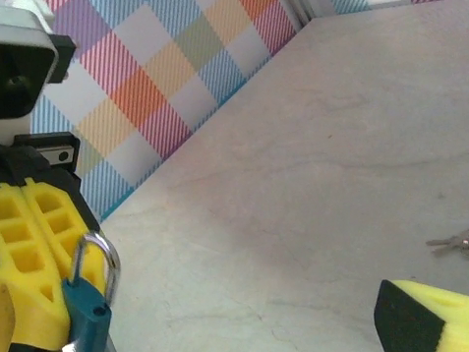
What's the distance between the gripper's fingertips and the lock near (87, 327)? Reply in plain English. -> Right now, the lock near (87, 327) is 5.8 cm from the gripper tips.
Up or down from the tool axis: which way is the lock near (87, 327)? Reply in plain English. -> In the tool frame, pointing straight at the lock near (87, 327) requires the gripper to move down.
